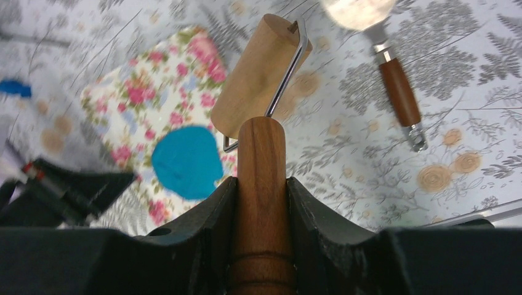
> The brown wooden handle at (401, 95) never gets reached by a sideways scan starting at the image centre if the scan goes which way, left or right?
left
> Turned upside down by a half turn, would the image show the brown wooden handle in its left half?
yes
> Is it correct to say that the brown wooden handle sits nearer to the camera than the wooden roller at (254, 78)?
no
> Would it be a mistake to say the wooden roller is farther from the camera than the brown wooden handle?
yes
